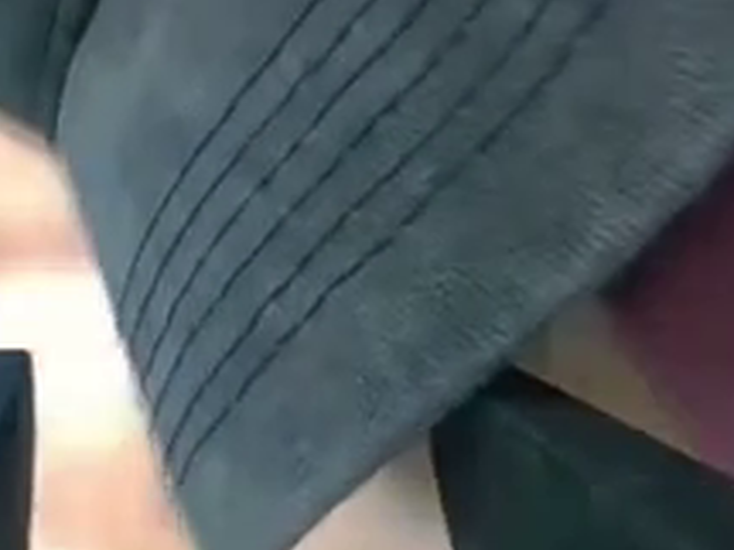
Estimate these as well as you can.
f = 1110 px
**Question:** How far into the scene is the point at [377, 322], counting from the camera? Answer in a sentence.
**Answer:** From the viewpoint of this photo, the point at [377, 322] is 114 mm away.

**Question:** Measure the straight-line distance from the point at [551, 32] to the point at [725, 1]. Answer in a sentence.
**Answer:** distance from the point at [551, 32] to the point at [725, 1] is roughly 15 mm

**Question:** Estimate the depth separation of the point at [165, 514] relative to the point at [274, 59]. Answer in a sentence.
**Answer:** The distance from the camera to the point at [165, 514] exceeds that to the point at [274, 59] by 128 mm.

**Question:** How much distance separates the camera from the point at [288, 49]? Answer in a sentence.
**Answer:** The point at [288, 49] lies at roughly 116 mm from the camera.

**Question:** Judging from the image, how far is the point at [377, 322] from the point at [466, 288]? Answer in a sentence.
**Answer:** The distance from the point at [377, 322] to the point at [466, 288] is 9 mm.

